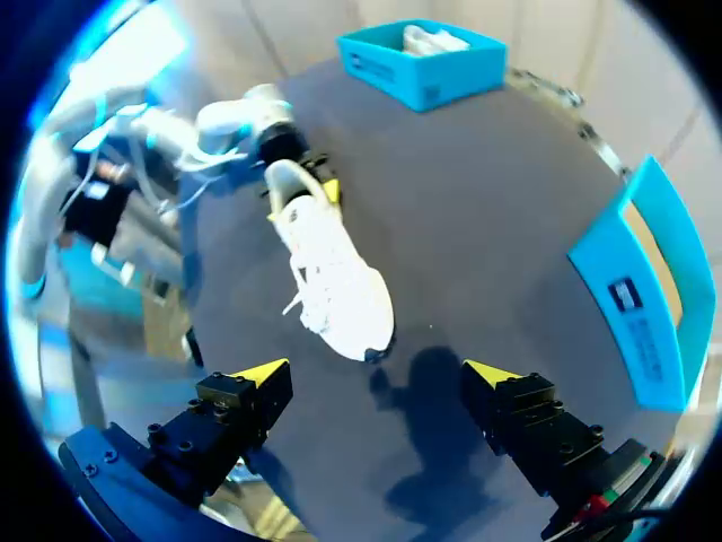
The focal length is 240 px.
Give the depth of the surface at (483, 456) relative to the camera.

~24.0 cm.

What distance is the surface at (526, 391) from the camera at?

~7.0 cm.

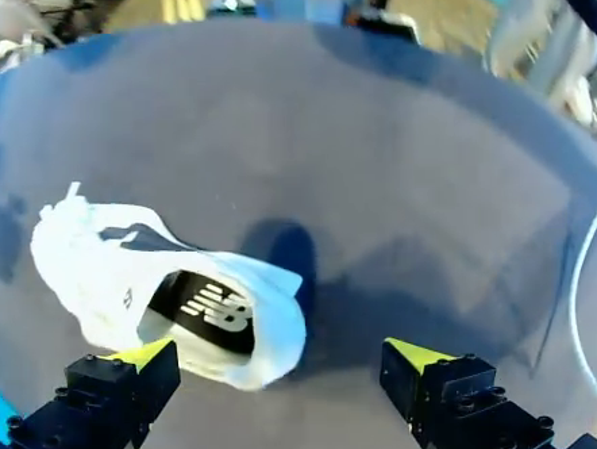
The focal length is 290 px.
Give the depth of the surface at (366, 65) relative to the camera.

~27.9 cm.

What distance is the surface at (318, 34) from the camera at?

~28.6 cm.

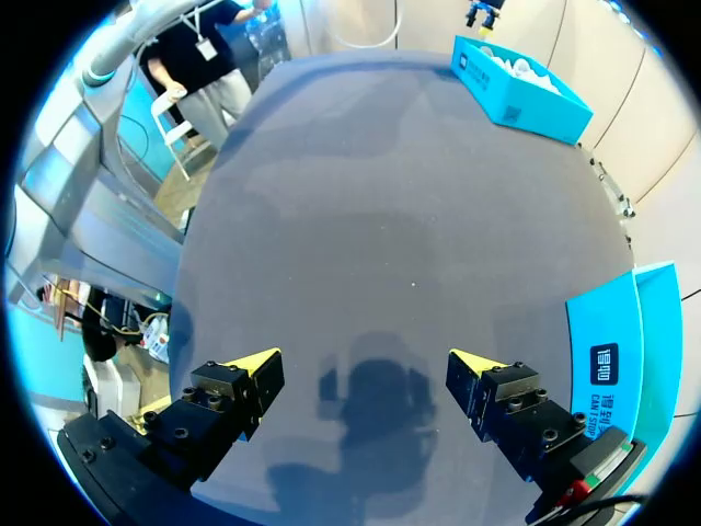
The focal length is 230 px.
Give the depth of the surface at (220, 293) relative to the camera.

~29.6 cm.

What distance is the surface at (267, 342) from the camera at?

~26.9 cm.

